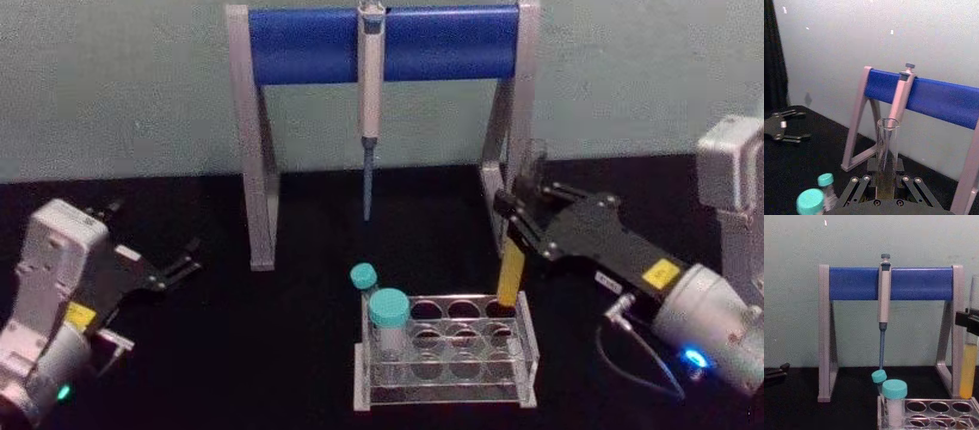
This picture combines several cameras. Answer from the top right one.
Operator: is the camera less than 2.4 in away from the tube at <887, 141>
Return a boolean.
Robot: False
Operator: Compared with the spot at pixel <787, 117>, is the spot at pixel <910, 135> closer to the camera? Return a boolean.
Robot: False
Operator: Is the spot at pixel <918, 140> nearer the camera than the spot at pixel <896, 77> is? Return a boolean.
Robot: False
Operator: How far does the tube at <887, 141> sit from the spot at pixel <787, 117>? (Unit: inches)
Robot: 15.6
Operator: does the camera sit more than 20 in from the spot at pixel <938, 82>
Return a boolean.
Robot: False
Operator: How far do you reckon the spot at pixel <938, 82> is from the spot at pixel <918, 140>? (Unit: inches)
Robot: 9.3
